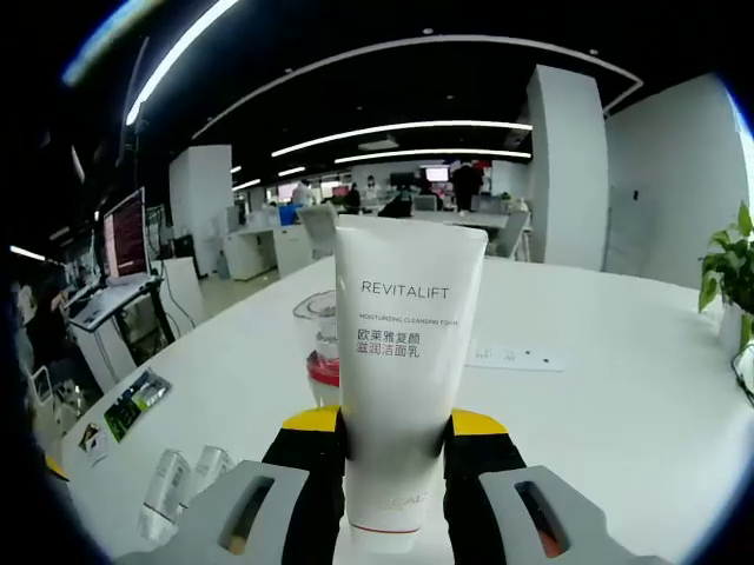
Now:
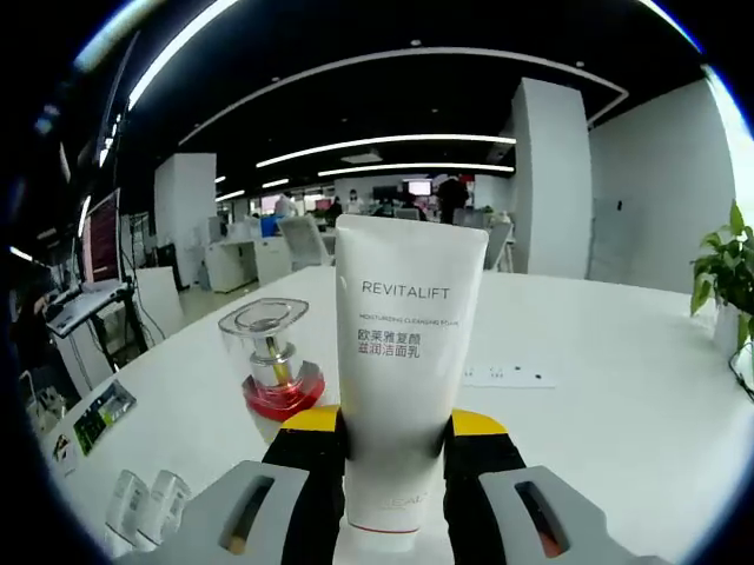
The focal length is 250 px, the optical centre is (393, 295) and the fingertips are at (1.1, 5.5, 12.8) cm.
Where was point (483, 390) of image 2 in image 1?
[497, 371]
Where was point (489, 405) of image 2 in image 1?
[501, 388]
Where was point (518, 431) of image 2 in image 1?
[525, 418]
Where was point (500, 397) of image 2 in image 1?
[512, 379]
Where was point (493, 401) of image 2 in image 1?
[505, 384]
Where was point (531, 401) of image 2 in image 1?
[540, 383]
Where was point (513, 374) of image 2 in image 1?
[523, 358]
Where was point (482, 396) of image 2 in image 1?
[496, 377]
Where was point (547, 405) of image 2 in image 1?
[554, 387]
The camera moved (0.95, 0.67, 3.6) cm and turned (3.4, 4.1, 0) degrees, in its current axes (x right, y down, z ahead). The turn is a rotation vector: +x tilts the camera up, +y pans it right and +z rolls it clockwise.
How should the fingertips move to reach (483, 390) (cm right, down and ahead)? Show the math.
In image 1: (497, 371)
Lens distortion: small
Without the rotation = (497, 371) rotated by (-3.4, -4.1, 0) degrees = (478, 385)
Parallax in x = 478 − 483 = -5 px, too small to triangulate
Estimated depth ≈ 27.8 cm
Right of the camera ≈ 11.1 cm
Down from the camera ≈ 11.7 cm
Offset = (right, down, depth) − fingertips = (11.1, 11.7, 27.8) − (1.1, 5.5, 12.8) = (10.0, 6.2, 15.0) cm
Between the fingers? no
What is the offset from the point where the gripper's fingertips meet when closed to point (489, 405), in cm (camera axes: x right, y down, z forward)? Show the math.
In image 1: (501, 388)
Lens distortion: too large to triangulate
Estimated depth ≈ 25.2 cm
Right of the camera ≈ 11.1 cm
Down from the camera ≈ 12.6 cm
Offset = (right, down, depth) − fingertips = (11.1, 12.6, 25.2) − (1.1, 5.5, 12.8) = (10.0, 7.1, 12.4) cm
Between the fingers? no
